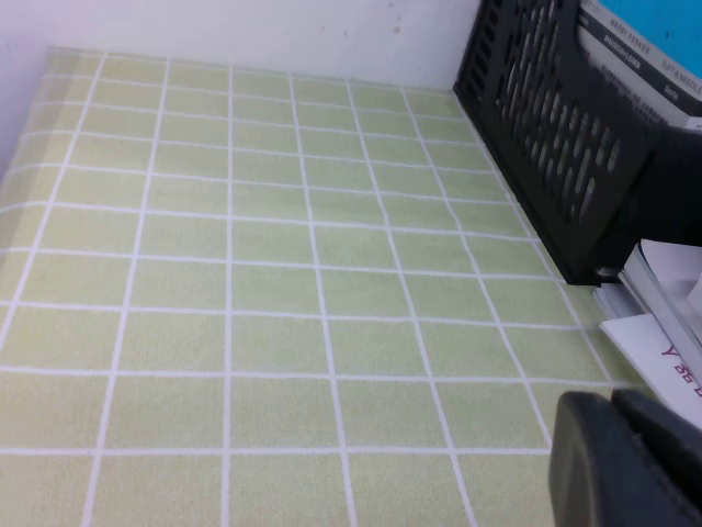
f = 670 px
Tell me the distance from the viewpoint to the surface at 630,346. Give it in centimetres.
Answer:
About 33.3 cm
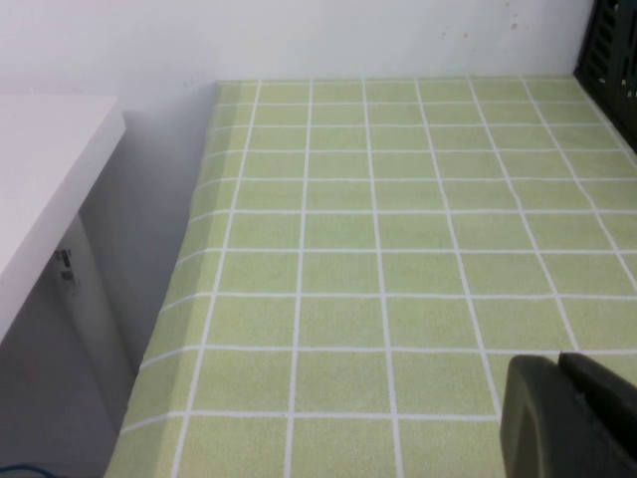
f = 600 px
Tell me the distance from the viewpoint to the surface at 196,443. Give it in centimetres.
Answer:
About 27.0 cm
